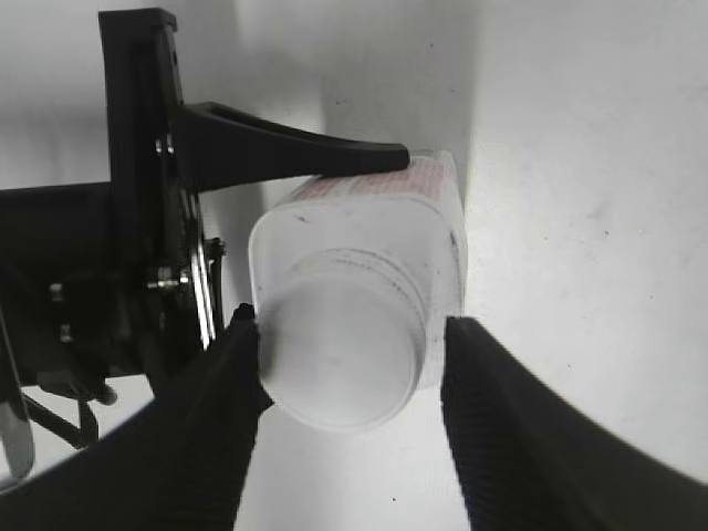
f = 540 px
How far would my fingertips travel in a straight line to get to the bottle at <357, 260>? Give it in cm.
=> ~2.2 centimeters.
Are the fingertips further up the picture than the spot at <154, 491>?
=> Yes.
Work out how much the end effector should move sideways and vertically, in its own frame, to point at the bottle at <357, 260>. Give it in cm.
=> Right: 0.2 centimeters, up: 2.0 centimeters.
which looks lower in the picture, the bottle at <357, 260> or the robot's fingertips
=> The robot's fingertips.
